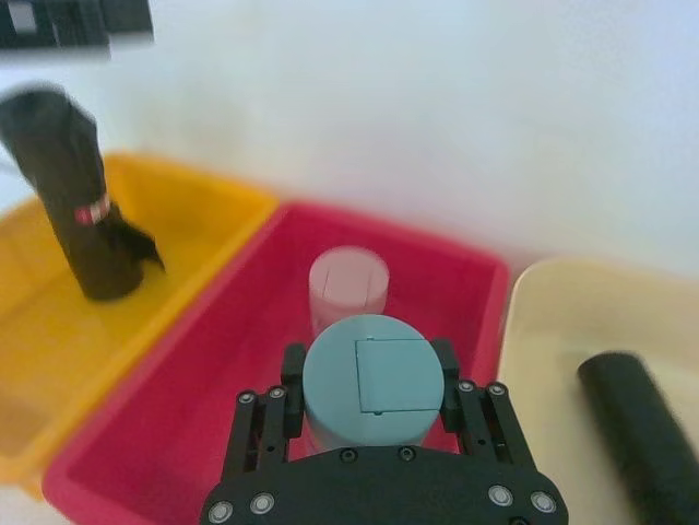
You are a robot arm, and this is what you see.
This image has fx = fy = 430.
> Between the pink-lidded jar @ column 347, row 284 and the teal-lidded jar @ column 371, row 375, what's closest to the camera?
the teal-lidded jar
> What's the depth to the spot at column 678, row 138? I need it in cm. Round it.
26 centimeters
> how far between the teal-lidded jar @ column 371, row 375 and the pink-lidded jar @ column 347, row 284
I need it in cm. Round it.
12 centimeters
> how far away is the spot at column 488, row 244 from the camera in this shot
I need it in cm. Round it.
35 centimeters
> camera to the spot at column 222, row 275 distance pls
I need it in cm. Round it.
29 centimeters
